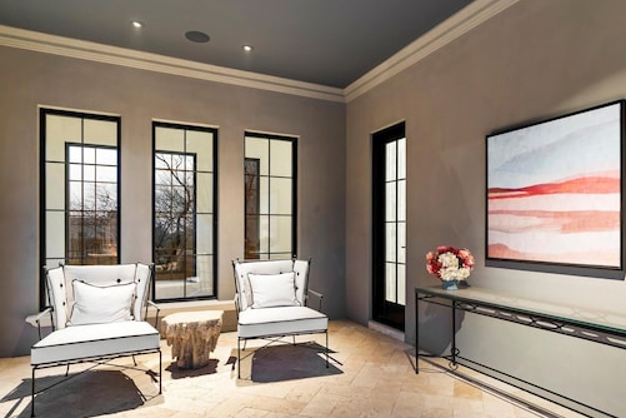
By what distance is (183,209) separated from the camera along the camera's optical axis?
487 centimetres

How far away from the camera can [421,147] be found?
4.14 metres

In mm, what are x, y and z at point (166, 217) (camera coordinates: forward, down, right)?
(4783, 102, -1722)

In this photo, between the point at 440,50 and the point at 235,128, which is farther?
the point at 235,128

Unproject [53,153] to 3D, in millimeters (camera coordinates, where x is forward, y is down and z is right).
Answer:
(4401, -588, -2771)

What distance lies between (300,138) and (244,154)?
2.65 feet

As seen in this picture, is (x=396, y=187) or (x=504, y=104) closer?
(x=504, y=104)

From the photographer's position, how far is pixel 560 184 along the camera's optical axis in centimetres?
270

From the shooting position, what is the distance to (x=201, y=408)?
9.36 feet

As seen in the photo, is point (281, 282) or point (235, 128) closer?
point (281, 282)

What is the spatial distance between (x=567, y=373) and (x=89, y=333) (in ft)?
11.4

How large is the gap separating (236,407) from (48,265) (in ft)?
9.15

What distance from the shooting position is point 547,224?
2.79 meters

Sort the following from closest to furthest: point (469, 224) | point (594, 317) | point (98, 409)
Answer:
point (594, 317), point (98, 409), point (469, 224)

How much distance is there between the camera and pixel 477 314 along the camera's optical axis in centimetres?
338

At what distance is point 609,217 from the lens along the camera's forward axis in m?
2.40

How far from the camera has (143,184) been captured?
4.59 meters

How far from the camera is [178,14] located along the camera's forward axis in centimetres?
370

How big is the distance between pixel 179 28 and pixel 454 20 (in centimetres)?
259

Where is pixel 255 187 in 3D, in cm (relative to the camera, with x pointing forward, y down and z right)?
(525, -28, -74)

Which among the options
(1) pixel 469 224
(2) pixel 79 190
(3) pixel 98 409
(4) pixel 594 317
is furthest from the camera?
(2) pixel 79 190

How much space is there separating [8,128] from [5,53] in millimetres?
736

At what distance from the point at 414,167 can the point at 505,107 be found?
4.03 feet
